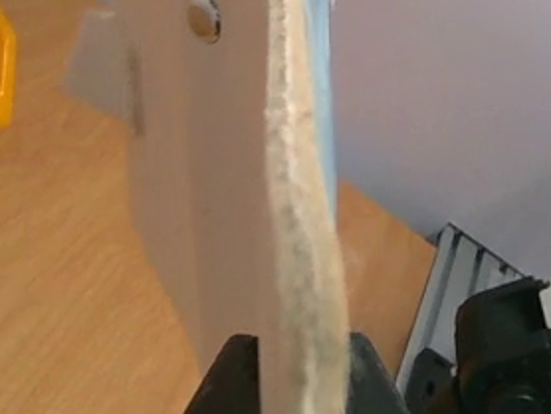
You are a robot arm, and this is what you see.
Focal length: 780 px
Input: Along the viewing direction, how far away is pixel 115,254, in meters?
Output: Maybe 0.57 meters.
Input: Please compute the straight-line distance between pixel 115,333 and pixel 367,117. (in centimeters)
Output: Just about 39 centimeters.
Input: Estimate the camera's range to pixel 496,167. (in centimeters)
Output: It's about 79 centimeters away.
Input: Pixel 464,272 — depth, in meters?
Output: It's about 0.79 meters away.
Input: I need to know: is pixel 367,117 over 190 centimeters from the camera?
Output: no
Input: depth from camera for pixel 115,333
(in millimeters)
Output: Its depth is about 524 millimeters.
